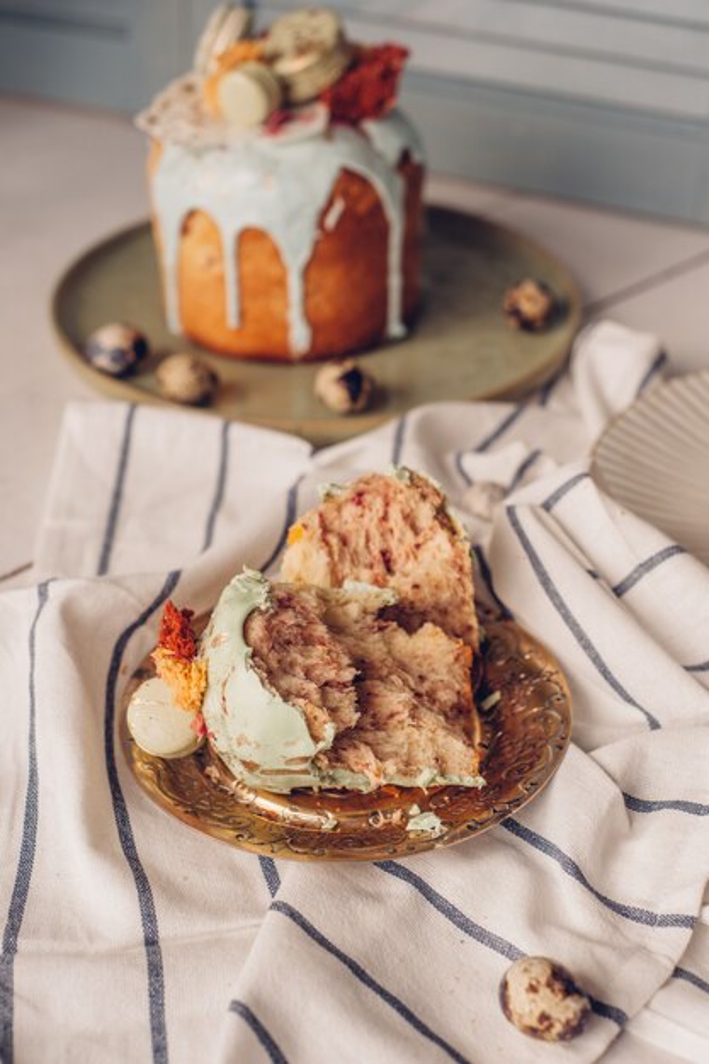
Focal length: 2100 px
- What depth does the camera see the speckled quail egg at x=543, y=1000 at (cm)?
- 69.4 cm.
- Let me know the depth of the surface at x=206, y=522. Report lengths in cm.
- 91.5 cm.
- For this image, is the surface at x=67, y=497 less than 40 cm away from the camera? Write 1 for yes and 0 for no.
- 0
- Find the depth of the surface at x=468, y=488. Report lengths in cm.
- 91.2 cm.
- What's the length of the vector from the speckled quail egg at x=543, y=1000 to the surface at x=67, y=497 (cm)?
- 34.2 cm.
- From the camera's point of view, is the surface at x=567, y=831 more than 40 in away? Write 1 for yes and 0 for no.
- 0
